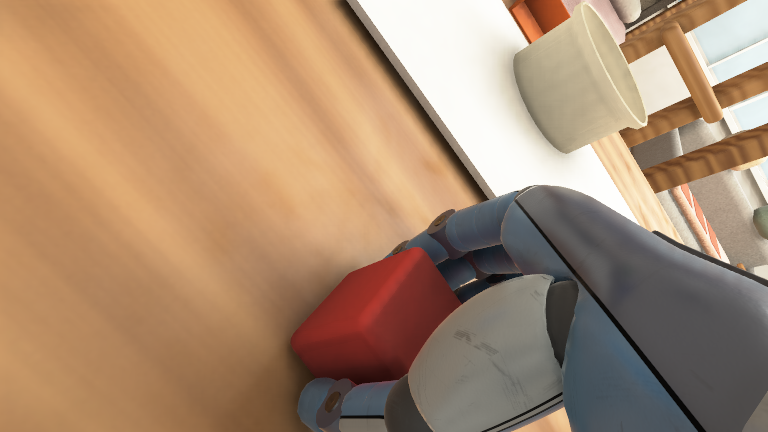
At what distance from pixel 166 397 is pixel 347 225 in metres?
0.087

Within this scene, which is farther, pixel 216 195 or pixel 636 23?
pixel 636 23

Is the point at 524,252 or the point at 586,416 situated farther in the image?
the point at 524,252

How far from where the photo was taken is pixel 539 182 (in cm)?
30.1

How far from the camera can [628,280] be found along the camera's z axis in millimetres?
67

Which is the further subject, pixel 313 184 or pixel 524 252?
pixel 313 184

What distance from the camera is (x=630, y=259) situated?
7.1cm

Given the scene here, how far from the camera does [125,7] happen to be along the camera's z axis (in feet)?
0.450

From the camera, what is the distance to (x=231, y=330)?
125mm

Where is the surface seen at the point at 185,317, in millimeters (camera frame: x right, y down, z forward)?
(-56, 28, 118)

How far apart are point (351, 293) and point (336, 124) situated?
3.38 inches

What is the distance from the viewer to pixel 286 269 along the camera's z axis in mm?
145

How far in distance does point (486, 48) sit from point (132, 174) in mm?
273

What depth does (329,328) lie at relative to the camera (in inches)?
4.74

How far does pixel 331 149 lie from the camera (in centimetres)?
18.1

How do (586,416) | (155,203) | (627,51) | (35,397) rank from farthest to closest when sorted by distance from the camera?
(627,51) > (155,203) > (35,397) > (586,416)

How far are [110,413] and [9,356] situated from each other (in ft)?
0.081

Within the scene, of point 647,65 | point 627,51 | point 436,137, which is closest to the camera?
point 436,137

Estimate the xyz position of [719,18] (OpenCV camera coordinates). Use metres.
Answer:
(2.487, -1.464, 3.111)

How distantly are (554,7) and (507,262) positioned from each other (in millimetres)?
420

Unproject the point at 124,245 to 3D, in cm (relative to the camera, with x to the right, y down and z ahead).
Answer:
(-7.0, 0.8, 11.3)

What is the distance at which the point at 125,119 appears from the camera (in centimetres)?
12.5

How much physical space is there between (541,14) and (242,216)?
0.450m
